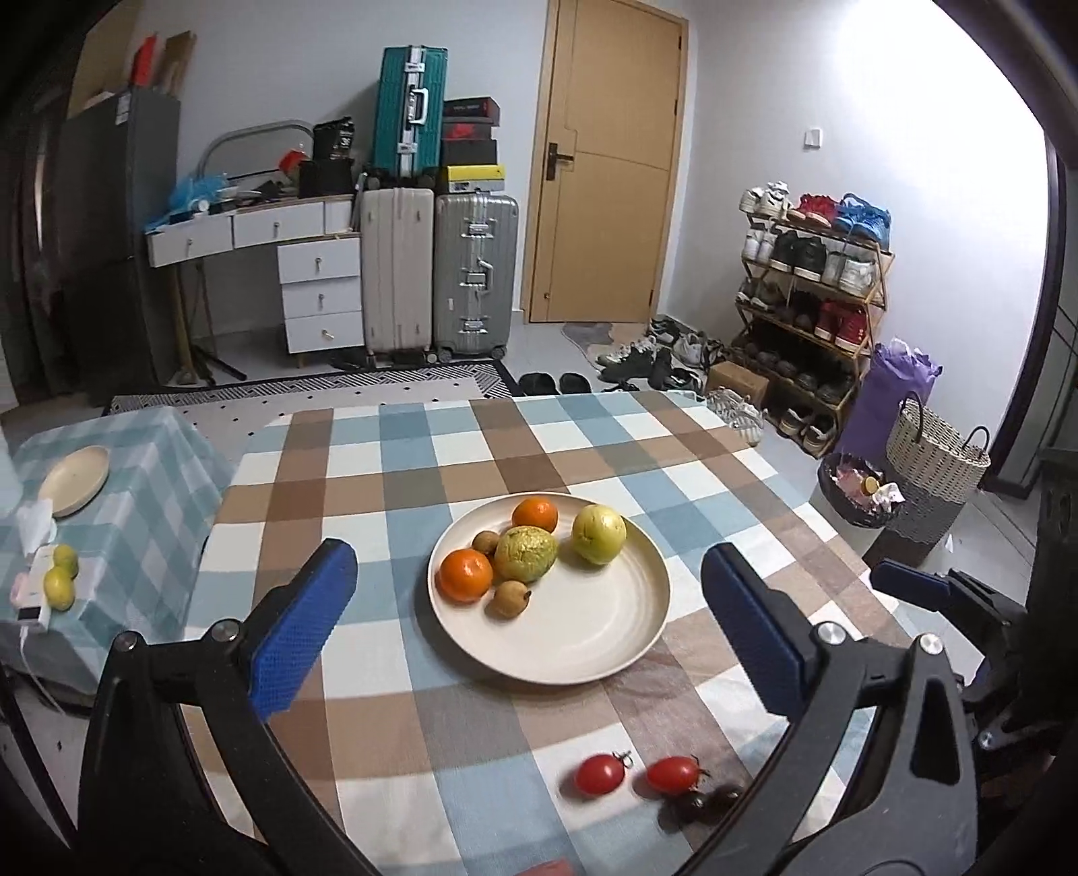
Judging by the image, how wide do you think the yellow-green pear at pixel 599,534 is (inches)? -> 1.9 inches
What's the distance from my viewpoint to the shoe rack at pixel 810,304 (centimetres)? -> 138.6 centimetres
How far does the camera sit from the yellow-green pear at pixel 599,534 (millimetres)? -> 334 millimetres
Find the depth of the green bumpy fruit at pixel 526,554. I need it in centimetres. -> 31.1 centimetres
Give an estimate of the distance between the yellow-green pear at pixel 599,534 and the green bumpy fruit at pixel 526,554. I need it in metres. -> 0.066 metres
